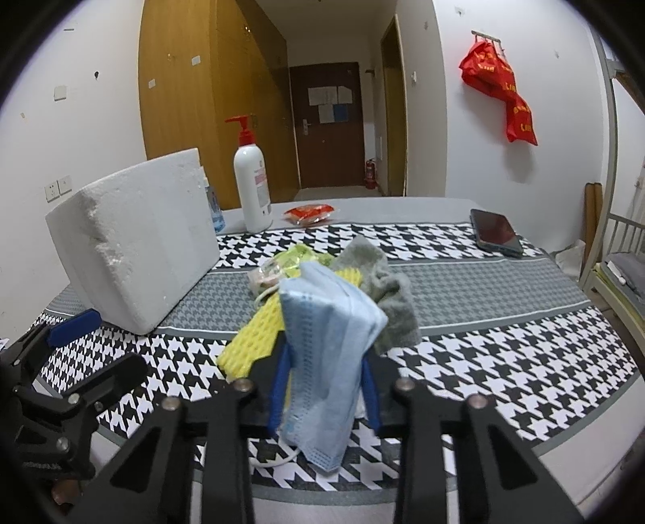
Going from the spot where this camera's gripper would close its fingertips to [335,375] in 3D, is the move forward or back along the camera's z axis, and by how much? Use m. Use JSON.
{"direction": "back", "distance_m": 0.028}

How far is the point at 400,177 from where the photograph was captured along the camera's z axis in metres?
2.555

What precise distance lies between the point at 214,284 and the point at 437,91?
1.458m

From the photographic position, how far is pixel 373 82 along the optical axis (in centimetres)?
260.0

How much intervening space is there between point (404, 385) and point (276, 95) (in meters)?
3.134

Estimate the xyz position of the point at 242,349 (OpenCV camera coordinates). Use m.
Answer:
(-0.056, 0.052, 0.159)

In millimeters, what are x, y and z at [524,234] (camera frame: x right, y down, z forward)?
(1351, -266, 1235)

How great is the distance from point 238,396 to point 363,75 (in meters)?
4.057

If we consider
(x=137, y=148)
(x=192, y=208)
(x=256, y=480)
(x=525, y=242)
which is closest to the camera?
(x=256, y=480)

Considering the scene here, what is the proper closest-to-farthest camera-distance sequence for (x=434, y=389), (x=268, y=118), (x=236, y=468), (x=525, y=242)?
1. (x=236, y=468)
2. (x=434, y=389)
3. (x=525, y=242)
4. (x=268, y=118)

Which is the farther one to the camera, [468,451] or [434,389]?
[434,389]

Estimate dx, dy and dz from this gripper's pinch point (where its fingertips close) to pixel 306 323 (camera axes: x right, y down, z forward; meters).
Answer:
(-0.008, -0.016, -0.025)

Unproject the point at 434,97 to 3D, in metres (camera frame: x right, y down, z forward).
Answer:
(0.636, -1.009, 1.031)

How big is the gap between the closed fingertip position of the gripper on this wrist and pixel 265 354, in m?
0.045

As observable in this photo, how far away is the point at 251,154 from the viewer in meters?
0.342

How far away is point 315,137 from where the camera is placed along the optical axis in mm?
3355

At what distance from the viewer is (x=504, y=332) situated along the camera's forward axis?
173mm

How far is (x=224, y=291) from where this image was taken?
0.876ft

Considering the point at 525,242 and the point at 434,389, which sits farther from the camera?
the point at 525,242

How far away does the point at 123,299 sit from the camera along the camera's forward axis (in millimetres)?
176

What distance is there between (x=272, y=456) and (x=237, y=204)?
1610mm

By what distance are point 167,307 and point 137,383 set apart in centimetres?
15.9

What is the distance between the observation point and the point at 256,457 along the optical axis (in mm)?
114

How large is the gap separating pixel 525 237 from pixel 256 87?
2.456 metres

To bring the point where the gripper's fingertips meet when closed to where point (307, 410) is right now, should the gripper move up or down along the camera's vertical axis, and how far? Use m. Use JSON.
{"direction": "down", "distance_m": 0.032}

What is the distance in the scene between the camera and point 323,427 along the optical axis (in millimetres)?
103
